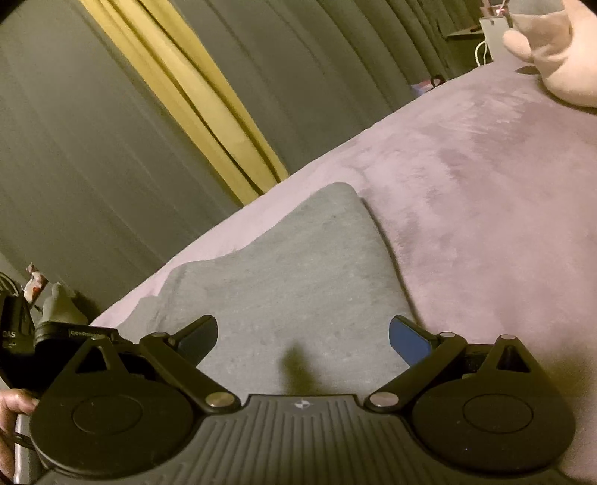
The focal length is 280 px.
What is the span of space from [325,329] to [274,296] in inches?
3.01

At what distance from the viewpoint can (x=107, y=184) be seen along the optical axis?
101.2cm

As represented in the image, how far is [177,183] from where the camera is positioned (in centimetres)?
107.7

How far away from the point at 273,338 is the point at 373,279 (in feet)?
0.323

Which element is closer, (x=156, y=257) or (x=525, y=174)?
(x=525, y=174)

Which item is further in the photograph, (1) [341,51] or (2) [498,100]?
(1) [341,51]

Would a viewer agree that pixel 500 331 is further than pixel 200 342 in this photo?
Yes

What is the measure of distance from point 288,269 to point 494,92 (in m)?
0.434

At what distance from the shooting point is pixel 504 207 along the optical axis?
19.4 cm

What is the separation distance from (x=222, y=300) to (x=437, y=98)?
0.495 m

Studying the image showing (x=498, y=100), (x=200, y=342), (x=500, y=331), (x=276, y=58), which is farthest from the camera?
(x=276, y=58)

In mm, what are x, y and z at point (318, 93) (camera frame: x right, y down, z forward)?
(56, -662, 1001)

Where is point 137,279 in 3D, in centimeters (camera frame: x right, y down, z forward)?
(-90.3, 13.6, 129.5)

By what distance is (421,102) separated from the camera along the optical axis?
1.456 ft

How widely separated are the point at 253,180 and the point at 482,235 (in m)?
1.069

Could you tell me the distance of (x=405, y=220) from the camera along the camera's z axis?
0.849ft

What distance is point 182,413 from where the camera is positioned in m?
0.050

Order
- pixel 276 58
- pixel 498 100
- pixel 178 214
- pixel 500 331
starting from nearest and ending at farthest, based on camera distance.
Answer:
pixel 500 331 → pixel 498 100 → pixel 276 58 → pixel 178 214

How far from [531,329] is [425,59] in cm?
126.6

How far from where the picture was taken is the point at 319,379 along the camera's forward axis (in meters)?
0.183

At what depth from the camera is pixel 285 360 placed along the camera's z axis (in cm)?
21.1

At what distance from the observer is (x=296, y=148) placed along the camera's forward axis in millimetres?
1119

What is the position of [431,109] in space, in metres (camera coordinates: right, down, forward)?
(0.217, -0.250, 0.394)
